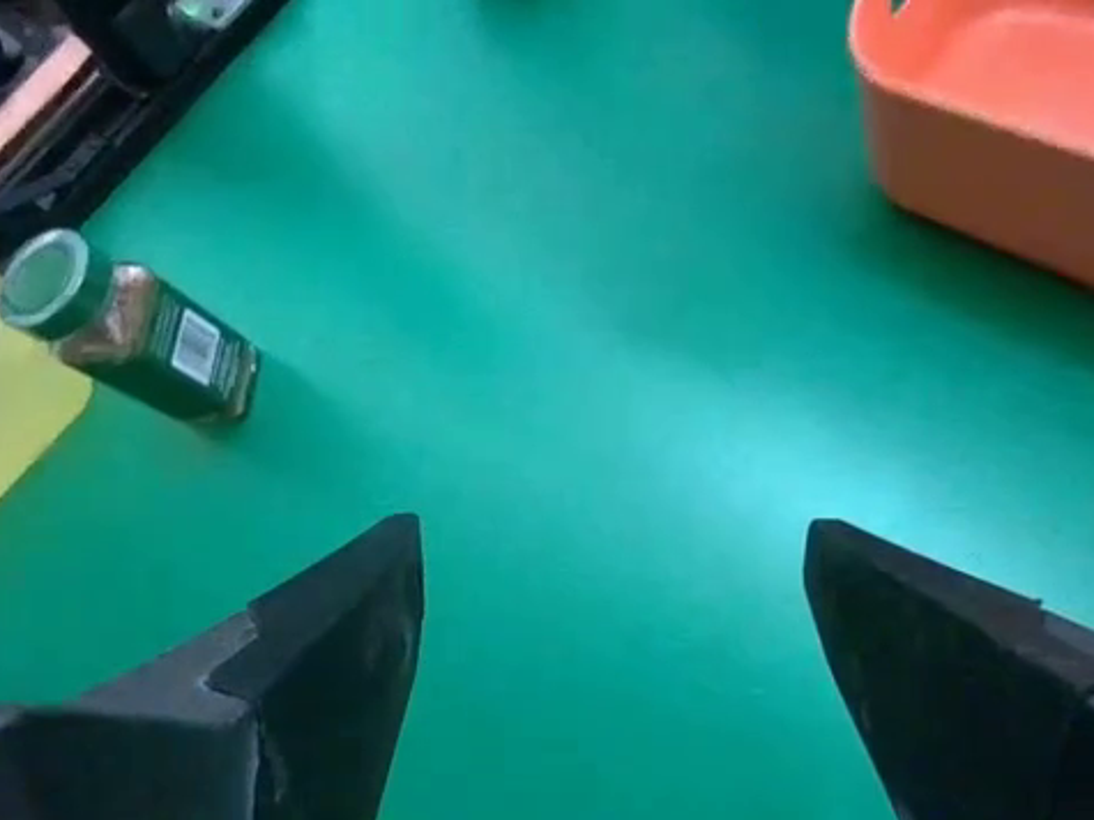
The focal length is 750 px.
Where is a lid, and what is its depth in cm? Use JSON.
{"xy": [58, 275], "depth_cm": 28.9}
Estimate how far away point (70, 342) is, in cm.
29.8
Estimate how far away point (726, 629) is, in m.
0.27
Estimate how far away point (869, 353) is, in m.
0.30
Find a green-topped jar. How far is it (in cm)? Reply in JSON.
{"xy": [118, 321], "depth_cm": 30.3}
